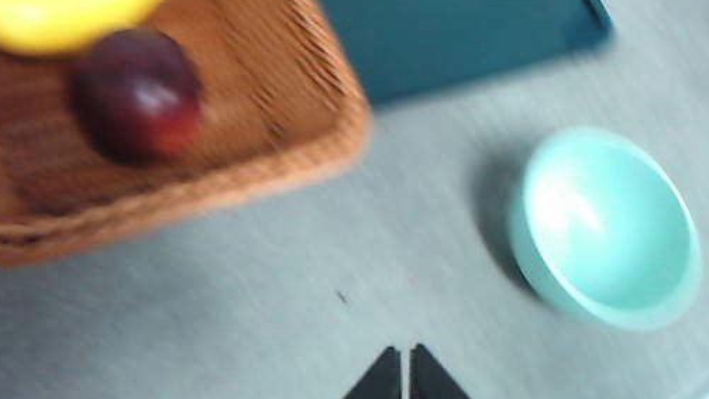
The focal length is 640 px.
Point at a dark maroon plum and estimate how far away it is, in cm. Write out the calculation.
Position in the image: (137, 89)
Edges: (136, 30), (136, 161)
Size in pixels = 161 - 30 = 131 px
Actual size: about 6.0 cm
Depth = focal length * actual size / size in pixels = 640 * 6.0 / 131 = 29.3 cm
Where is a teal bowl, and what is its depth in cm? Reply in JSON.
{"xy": [603, 241], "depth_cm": 44.0}
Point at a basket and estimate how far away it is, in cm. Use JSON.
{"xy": [34, 196], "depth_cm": 30.5}
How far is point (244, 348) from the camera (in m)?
0.324
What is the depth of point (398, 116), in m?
0.416
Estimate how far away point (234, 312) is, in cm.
32.9
